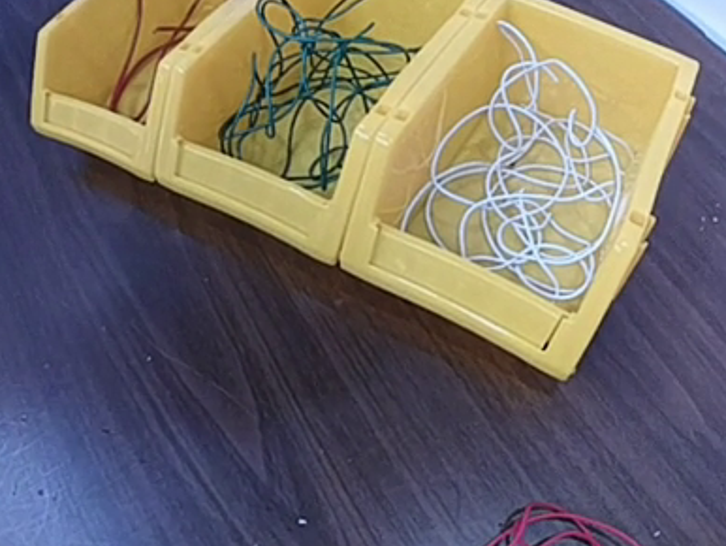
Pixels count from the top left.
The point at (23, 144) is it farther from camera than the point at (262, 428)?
Yes
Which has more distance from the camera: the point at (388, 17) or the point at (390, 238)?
The point at (388, 17)
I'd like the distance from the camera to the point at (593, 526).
About 256 mm
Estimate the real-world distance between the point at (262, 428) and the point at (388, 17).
About 253 mm
